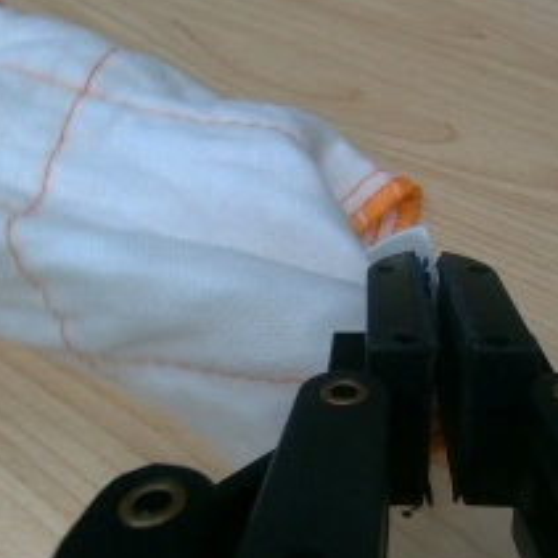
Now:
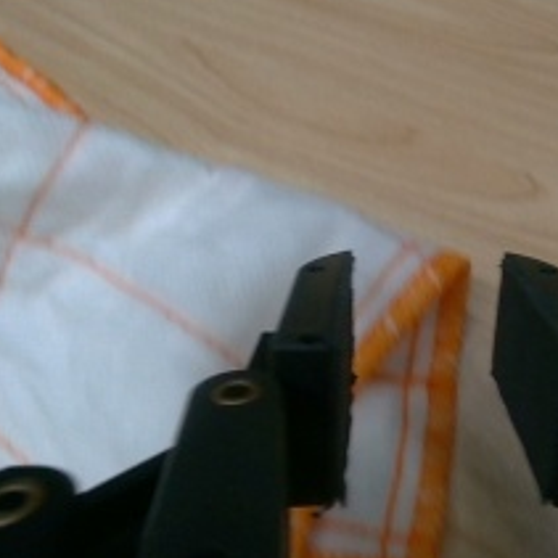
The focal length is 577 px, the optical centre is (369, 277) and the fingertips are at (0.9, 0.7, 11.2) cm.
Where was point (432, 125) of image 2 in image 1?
[375, 88]
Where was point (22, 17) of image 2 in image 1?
out of view
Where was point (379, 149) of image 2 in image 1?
[331, 104]
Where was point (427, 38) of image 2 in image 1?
[375, 24]
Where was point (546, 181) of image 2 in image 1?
[461, 130]
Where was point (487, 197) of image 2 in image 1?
[415, 140]
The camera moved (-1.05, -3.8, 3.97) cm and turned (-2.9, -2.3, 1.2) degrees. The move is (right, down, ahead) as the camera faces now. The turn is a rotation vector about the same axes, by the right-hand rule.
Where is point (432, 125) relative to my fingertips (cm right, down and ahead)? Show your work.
Same point in image 1: (375, 88)
Lens distortion: small
With the camera's turn undone = (375, 88) rotated by (2.9, 2.3, -1.2) degrees = (394, 55)
Shift in y = 55 - 125 = -70 px
Pixels from centre = 55 - 277 = -222 px
Depth = (focal length * move down - pixels from centre * move ahead) / shift = (577 * (-3.8) - (-222) * 3.97) / (-70) = (-2192.6 - (-881.34)) / (-70) = -1311.26 / (-70) = 18.7 cm
Right of the camera = (x - centre x) * depth / focal length = (432 - 369) * 18.7 / 577 = 2.0 cm
Down from the camera = (y - centre y) * depth / focal length = (125 - 277) * 18.7 / 577 = -4.9 cm
From the fingertips = (right, down, depth) - fingertips = (2.0, -4.9, 18.7) - (0.9, 0.7, 11.2) = (1.1, -5.6, 7.5) cm
Between the fingers? no
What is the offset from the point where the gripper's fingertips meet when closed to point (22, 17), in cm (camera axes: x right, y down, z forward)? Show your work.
Same point in image 1: out of view, so can't triangulate
Estimated depth: about 22.6 cm
Right of the camera: about -13.7 cm
Down from the camera: about -10.3 cm
From the fingertips = (right, down, depth) - fingertips = (-13.7, -10.3, 22.6) - (0.9, 0.7, 11.2) = (-14.6, -11.0, 11.4) cm
Between the fingers? no
